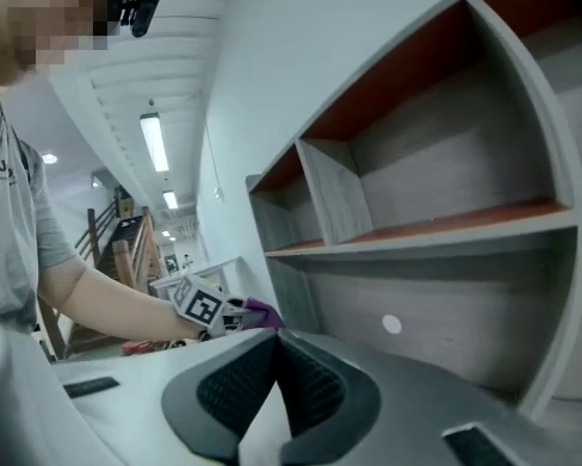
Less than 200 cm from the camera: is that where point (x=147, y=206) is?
Nope.
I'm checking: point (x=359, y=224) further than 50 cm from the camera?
Nope.
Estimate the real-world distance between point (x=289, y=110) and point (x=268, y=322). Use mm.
Approximately 607 mm.
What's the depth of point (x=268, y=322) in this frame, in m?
Approximately 0.386 m.
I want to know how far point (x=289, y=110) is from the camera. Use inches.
Approximately 19.9 in.
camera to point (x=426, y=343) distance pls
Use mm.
Approximately 289 mm.
